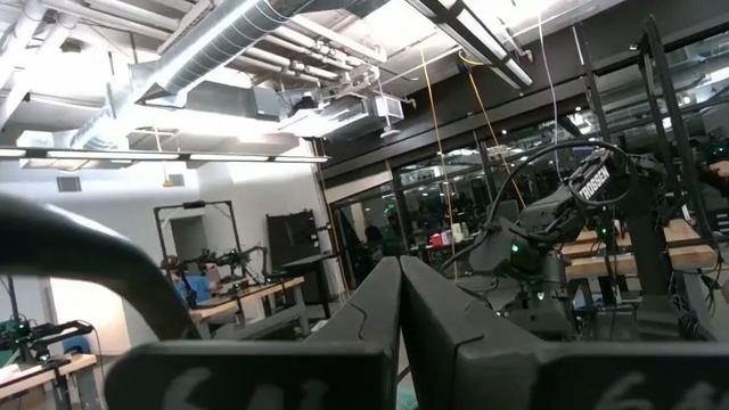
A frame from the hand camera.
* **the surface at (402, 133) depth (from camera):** 18 ft
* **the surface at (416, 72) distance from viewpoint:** 17 ft
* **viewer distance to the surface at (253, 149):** 17 ft
